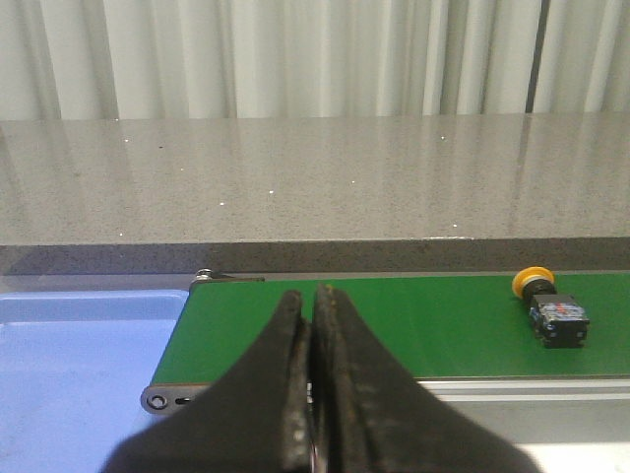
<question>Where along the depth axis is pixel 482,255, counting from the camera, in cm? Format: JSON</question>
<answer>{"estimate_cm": 56}</answer>
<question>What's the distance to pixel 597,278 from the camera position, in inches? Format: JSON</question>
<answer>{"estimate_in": 20}</answer>
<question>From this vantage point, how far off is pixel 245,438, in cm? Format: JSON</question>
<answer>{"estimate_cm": 6}</answer>
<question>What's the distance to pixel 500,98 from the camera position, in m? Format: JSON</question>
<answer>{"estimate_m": 1.13}</answer>
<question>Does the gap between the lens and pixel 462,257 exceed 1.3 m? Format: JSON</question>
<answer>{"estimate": false}</answer>
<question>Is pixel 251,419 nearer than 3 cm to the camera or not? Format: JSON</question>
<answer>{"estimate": false}</answer>
